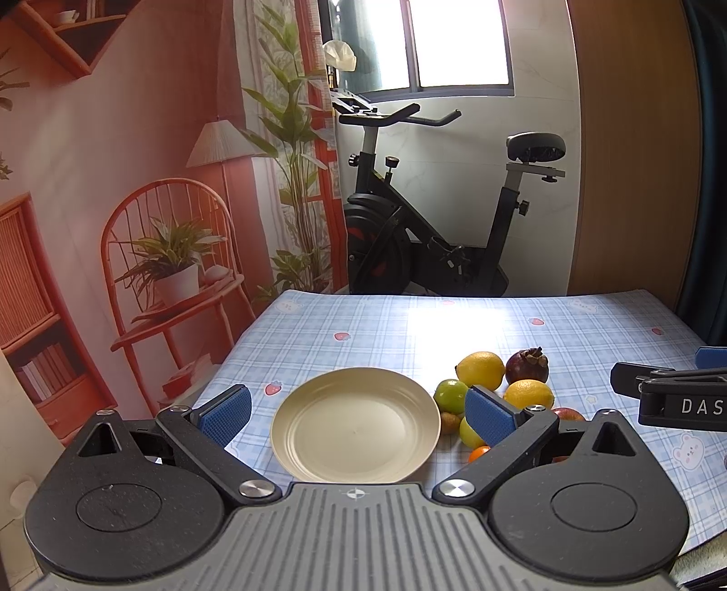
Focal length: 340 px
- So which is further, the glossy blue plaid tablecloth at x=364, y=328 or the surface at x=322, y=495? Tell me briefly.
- The glossy blue plaid tablecloth at x=364, y=328 is the farther one.
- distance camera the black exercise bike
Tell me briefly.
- The depth is 126.5 centimetres.
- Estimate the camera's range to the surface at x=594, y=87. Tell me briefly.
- I'd estimate 46.1 centimetres.
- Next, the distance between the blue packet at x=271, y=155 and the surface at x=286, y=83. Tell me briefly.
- There isn't a blue packet in this view.
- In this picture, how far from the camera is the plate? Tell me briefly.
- Roughly 38.8 centimetres from the viewpoint.
